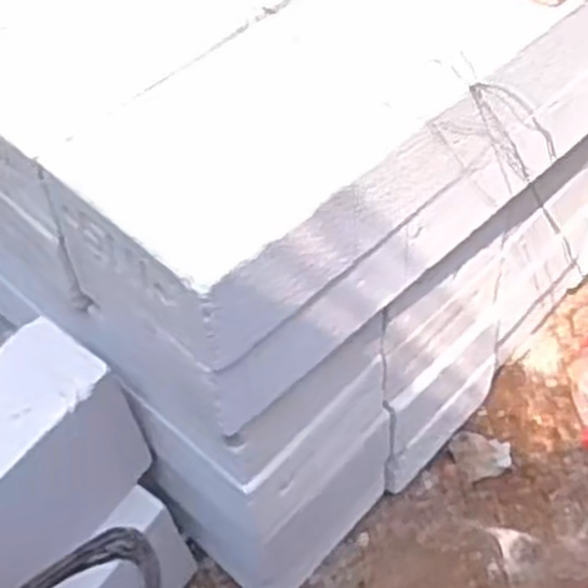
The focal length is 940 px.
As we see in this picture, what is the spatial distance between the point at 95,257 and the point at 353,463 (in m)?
0.415

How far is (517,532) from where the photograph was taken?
112.6cm

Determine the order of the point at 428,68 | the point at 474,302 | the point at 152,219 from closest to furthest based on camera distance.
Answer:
the point at 152,219
the point at 428,68
the point at 474,302

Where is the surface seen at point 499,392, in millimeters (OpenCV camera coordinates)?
(279, 131, 1291)

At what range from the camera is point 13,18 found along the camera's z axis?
82.4cm

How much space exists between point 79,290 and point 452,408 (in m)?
0.521

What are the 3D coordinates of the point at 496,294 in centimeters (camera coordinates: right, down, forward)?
(23.2, -0.1, 108.3)

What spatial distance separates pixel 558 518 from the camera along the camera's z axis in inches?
47.04

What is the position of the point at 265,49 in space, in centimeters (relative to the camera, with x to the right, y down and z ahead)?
(-2.4, -20.9, 78.2)

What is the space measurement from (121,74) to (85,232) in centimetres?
14.8

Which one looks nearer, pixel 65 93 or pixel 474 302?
pixel 65 93

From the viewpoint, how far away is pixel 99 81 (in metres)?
0.775

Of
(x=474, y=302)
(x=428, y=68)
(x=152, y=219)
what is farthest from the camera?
(x=474, y=302)

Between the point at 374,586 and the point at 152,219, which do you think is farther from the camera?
the point at 374,586

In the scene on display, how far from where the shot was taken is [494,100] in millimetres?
745

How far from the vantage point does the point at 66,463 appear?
904mm

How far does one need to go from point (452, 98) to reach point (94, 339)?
41.0 centimetres

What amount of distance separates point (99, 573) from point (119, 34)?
1.740ft

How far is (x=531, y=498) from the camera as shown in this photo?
1.212m

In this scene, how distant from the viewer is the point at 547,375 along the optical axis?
1315 millimetres

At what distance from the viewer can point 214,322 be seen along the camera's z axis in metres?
0.657

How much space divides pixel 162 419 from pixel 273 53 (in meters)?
0.357

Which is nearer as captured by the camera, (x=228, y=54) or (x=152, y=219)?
(x=152, y=219)
